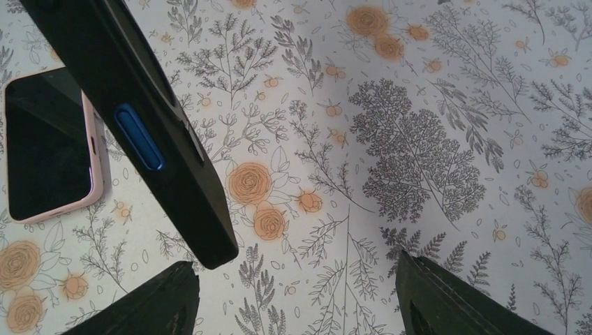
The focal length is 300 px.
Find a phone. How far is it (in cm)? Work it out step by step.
Location: (54, 177)
Endpoints: (5, 150), (95, 139)
Span in the image = sqrt((95 - 5)^2 + (150 - 139)^2) = 91 px
True span ≈ 7.9 cm
Distance from the camera = focal length * true span / span in the image = 300 * 7.9 / 91 = 26.0 cm
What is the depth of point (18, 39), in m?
0.326
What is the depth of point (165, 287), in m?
0.075
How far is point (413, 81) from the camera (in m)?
0.302
